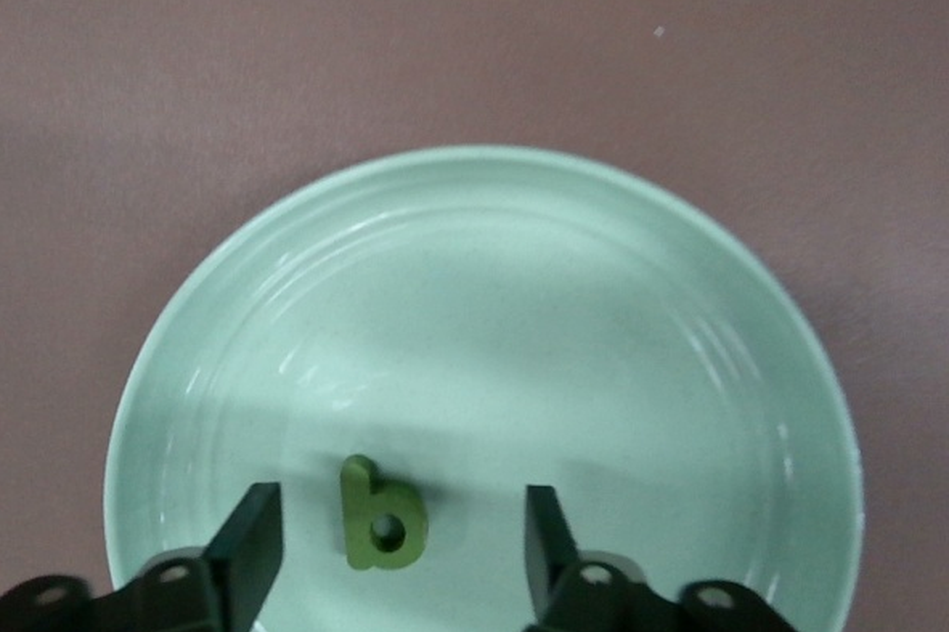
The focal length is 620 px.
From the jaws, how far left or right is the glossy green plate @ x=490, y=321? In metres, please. right by 0.025 m
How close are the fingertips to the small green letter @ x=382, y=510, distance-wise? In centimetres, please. 1.4 cm
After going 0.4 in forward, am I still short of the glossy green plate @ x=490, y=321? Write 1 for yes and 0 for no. 1
